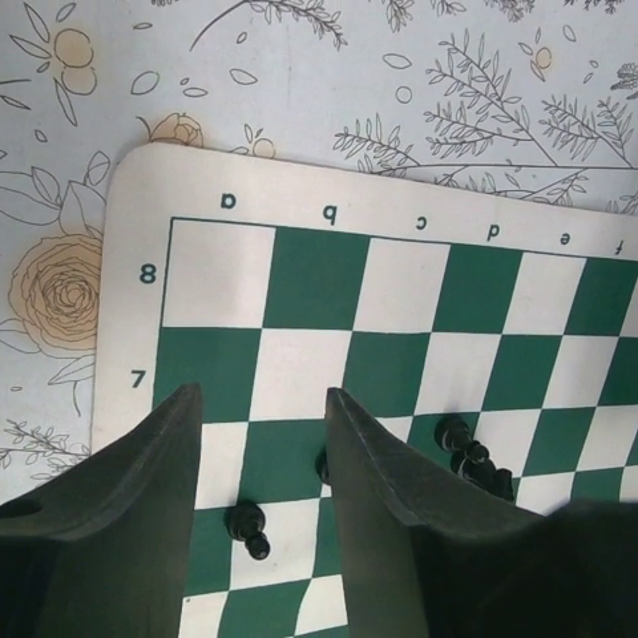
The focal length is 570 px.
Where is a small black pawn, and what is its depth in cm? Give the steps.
Pixel: (245, 519)
Opposite edges: (242, 501), (251, 556)
Size in the image = √((251 − 242)² + (556 − 501)²) = 56 px
Actual size ≈ 2.1 cm
Depth = focal length × actual size / size in the image = 570 × 2.1 / 56 = 21.4 cm
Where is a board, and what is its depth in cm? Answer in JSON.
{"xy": [519, 315], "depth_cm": 24.8}
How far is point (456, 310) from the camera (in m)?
0.23
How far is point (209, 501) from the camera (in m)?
0.22
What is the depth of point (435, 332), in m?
0.23
